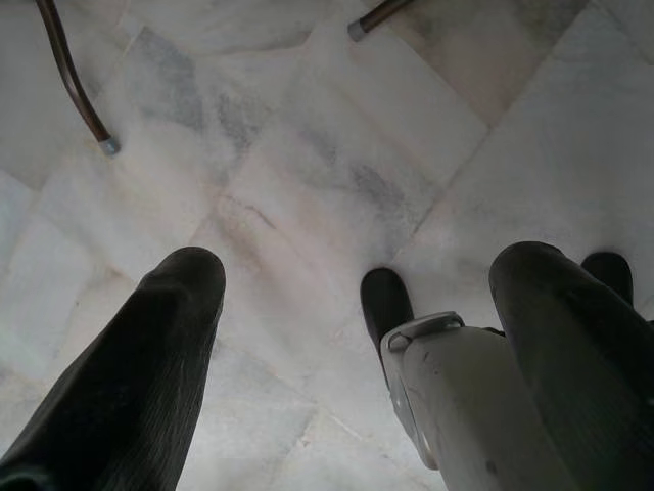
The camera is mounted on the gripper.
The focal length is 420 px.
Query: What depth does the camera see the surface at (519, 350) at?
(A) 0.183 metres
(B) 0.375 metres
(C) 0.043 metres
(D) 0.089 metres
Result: D
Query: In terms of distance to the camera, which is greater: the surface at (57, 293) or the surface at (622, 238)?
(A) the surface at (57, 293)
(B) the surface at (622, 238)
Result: A
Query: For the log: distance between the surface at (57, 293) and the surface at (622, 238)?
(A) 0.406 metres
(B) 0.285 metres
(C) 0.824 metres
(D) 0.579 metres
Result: C
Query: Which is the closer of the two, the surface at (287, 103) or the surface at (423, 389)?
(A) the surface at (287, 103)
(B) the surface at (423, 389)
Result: B
